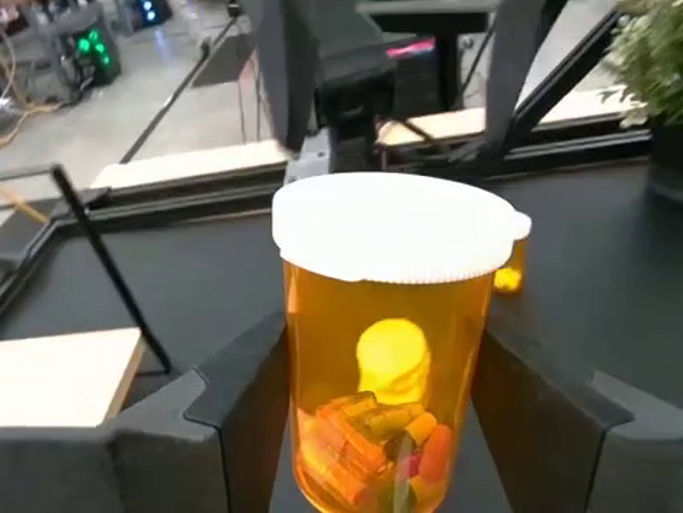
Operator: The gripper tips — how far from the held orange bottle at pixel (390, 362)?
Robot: Roughly 2.9 cm
